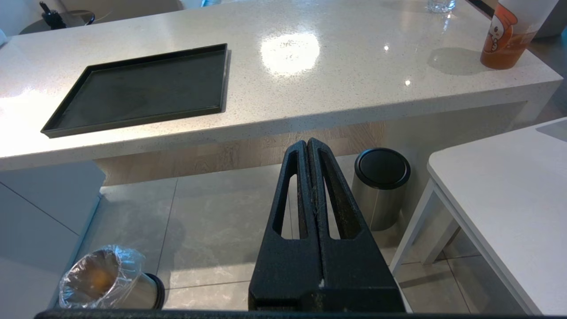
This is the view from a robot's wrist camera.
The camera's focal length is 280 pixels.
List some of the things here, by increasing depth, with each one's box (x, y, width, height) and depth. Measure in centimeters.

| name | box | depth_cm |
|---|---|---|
| plastic cup | [481, 0, 77, 70] | 46.3 |
| white side table | [390, 118, 177, 197] | 46.7 |
| black rectangular tray | [41, 43, 187, 95] | 60.9 |
| clear plastic bag | [59, 245, 86, 64] | 102.3 |
| metal trash can | [352, 148, 59, 83] | 103.4 |

